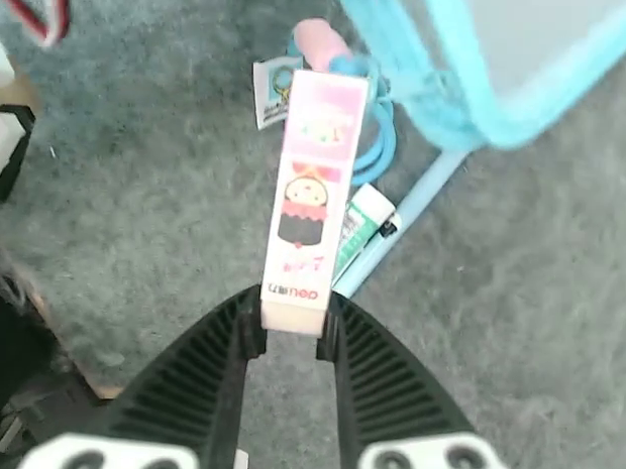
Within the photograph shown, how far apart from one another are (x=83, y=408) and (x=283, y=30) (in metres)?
0.217

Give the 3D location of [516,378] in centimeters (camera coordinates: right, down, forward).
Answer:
(11.6, 8.2, 25.8)

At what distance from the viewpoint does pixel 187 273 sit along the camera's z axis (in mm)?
234

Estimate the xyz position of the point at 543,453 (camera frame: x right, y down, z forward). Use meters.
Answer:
(0.137, 0.130, 0.269)

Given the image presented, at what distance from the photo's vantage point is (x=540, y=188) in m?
0.238

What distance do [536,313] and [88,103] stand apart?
10.01 inches

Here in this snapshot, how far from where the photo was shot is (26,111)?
213 mm

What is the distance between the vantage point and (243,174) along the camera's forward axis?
0.226 metres

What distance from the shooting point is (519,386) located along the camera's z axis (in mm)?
259

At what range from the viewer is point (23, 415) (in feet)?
0.776

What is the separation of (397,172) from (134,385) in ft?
0.565

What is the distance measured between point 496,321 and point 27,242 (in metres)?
0.246

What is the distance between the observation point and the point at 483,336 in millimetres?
251

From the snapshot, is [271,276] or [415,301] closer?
[271,276]

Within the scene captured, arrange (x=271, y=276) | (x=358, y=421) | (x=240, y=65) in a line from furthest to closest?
(x=240, y=65)
(x=271, y=276)
(x=358, y=421)

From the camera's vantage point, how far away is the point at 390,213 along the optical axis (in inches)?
8.82

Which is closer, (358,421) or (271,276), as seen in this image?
(358,421)

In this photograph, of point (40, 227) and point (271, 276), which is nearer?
point (271, 276)

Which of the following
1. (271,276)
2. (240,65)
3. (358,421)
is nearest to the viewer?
(358,421)

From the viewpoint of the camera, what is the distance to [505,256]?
0.799ft

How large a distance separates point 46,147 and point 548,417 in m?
0.305

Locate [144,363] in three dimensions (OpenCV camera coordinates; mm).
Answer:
(-88, 68, 242)
